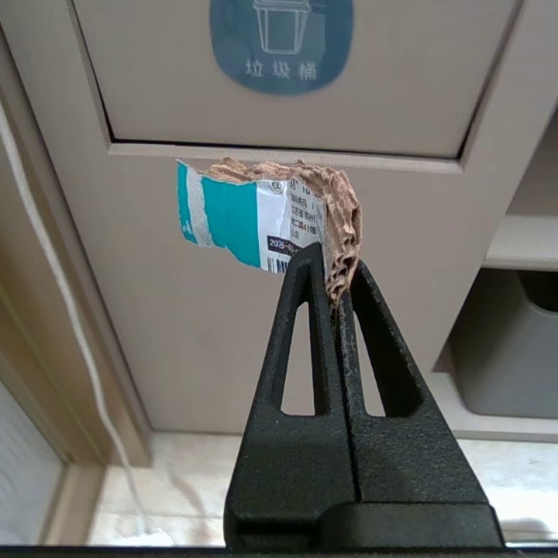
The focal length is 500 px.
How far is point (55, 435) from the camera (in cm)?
64.2
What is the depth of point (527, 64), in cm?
35.9
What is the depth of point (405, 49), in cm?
36.2
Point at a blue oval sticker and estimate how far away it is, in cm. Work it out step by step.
Pixel: (280, 37)
Edge pixels: (212, 47), (349, 47)
Size in pixels = 349 - 212 = 137 px
True size ≈ 10.0 cm
Depth = focal length * true size / size in pixels = 500 * 10.0 / 137 = 36.5 cm
